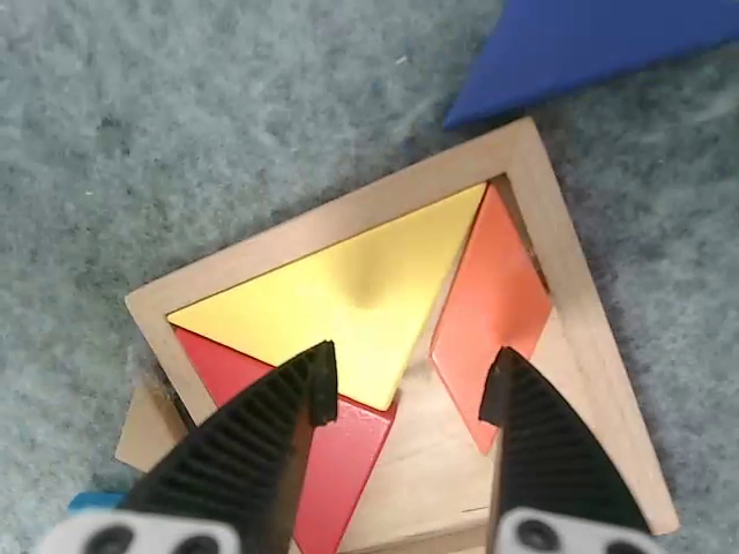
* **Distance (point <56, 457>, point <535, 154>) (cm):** 22.3
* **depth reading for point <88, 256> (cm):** 18.9
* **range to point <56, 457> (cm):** 22.2
